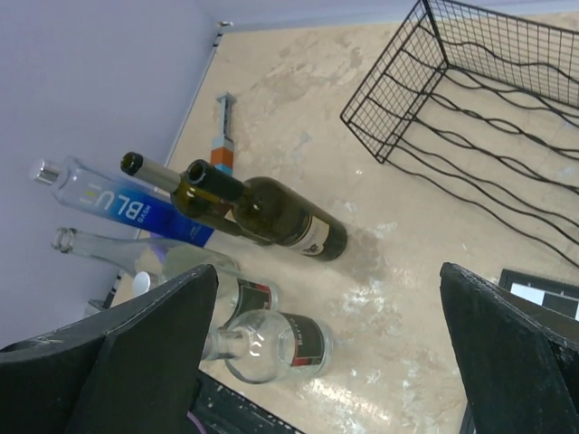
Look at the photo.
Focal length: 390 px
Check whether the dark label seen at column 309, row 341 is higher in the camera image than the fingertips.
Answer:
nope
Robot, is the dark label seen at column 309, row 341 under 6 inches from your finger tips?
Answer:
nope
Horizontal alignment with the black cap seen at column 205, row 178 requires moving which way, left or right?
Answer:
left
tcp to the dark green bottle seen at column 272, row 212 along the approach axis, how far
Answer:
about 24.7 centimeters
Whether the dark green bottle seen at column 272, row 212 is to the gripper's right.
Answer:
nope
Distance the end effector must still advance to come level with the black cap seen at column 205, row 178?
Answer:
about 22.4 centimeters
